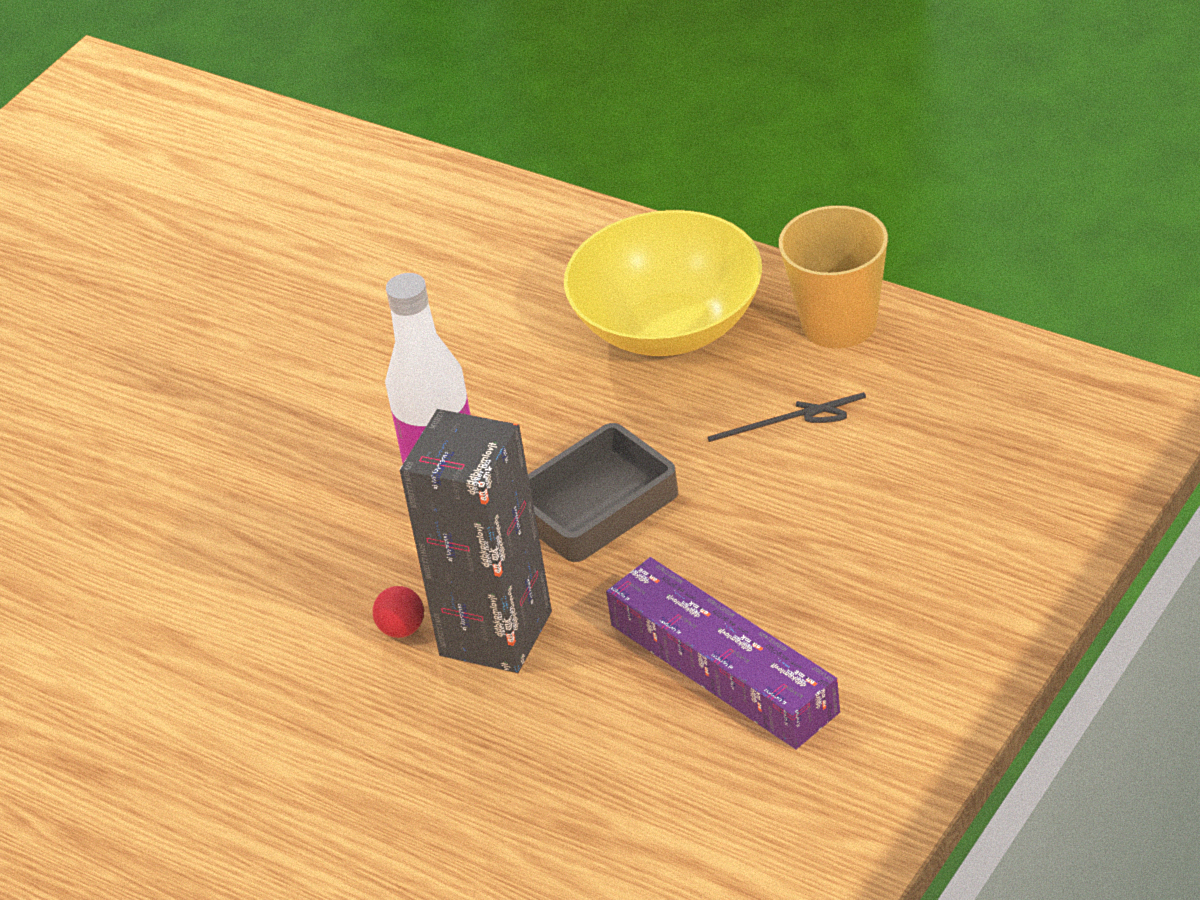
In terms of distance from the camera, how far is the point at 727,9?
404.8 cm

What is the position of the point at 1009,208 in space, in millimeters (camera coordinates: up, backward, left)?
(289, -3685, -490)

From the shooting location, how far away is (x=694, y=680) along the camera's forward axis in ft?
7.55

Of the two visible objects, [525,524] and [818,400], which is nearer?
[525,524]

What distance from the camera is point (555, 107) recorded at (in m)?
3.93

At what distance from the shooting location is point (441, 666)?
92.24 inches

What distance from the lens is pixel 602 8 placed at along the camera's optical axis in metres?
4.08

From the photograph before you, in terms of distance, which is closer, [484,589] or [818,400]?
[484,589]

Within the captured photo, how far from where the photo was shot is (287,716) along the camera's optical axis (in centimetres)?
232.3

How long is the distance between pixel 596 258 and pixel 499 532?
443 millimetres

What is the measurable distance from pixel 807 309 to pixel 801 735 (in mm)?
439

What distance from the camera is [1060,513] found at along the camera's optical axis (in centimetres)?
238.8

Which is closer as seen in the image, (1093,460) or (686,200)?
(1093,460)

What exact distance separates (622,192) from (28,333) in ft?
4.06

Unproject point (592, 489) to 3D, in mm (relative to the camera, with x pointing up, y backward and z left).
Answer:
(-32, -2462, 6)

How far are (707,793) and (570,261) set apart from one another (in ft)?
1.84

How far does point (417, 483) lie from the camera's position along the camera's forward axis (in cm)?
222.0
